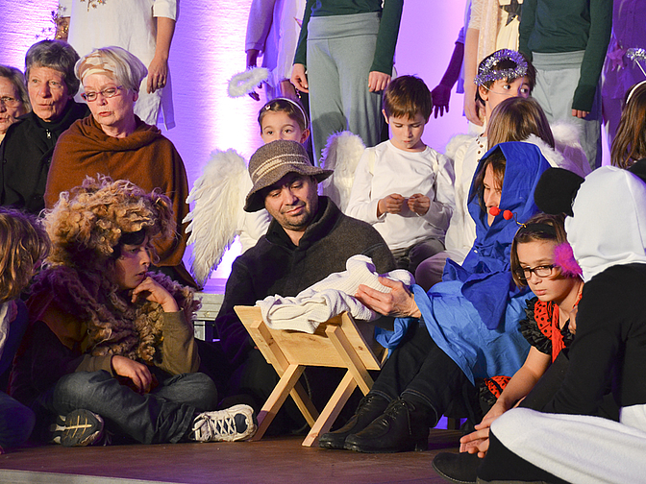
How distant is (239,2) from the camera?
12149 millimetres

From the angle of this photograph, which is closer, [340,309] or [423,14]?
[340,309]

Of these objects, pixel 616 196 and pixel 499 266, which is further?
pixel 499 266

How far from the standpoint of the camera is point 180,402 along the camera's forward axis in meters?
5.53

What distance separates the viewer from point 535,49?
808 cm

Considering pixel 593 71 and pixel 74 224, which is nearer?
pixel 74 224

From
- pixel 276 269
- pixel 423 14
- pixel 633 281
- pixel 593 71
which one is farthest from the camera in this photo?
pixel 423 14

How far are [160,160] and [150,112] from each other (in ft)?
5.12

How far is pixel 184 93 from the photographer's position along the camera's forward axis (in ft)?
40.2

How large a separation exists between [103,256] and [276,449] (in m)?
0.99

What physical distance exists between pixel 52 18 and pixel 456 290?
7.43 meters

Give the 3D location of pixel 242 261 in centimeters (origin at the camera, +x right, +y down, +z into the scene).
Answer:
(-32, 8, 640)

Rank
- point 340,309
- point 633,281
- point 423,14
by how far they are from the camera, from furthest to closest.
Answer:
point 423,14, point 340,309, point 633,281

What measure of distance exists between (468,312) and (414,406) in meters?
0.37

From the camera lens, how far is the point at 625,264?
350cm

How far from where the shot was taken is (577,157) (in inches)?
274

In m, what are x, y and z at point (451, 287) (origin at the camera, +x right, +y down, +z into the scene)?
(0.42, 0.15, 5.28)

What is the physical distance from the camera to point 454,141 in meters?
7.98

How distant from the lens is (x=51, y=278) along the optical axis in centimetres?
548

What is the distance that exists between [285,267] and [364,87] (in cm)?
230

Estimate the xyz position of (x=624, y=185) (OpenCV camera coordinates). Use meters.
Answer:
(0.67, -0.12, 3.53)

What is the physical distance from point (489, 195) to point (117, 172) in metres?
2.60

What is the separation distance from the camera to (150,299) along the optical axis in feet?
18.7
